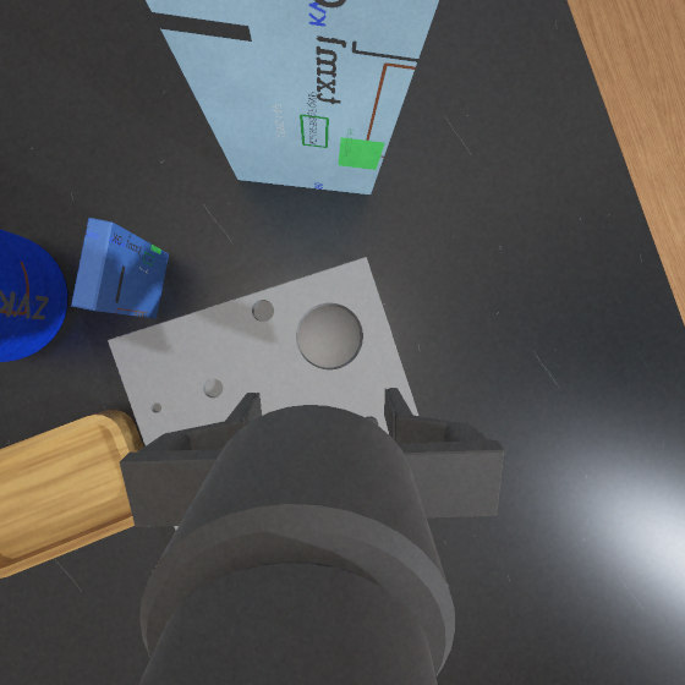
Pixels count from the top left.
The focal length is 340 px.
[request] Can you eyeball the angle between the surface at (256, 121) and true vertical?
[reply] 0°
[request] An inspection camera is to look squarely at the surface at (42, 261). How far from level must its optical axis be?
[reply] 0°
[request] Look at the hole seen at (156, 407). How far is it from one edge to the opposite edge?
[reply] 6 mm
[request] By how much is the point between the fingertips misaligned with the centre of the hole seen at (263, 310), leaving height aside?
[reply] 57 mm
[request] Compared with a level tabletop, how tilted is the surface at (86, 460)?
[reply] 0°
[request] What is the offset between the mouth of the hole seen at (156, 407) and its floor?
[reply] 3 mm
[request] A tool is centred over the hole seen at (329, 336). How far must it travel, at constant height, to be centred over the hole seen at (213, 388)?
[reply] 73 mm
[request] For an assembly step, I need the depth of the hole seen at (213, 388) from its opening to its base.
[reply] 4 mm
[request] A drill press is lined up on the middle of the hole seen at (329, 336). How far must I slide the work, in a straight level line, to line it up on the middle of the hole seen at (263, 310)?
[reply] 41 mm
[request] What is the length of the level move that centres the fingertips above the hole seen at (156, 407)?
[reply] 93 mm
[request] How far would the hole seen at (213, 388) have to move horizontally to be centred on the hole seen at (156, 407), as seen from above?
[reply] 33 mm
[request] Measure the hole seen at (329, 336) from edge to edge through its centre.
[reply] 39 mm
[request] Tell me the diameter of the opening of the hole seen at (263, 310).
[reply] 13 mm
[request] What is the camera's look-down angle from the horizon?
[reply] 86°
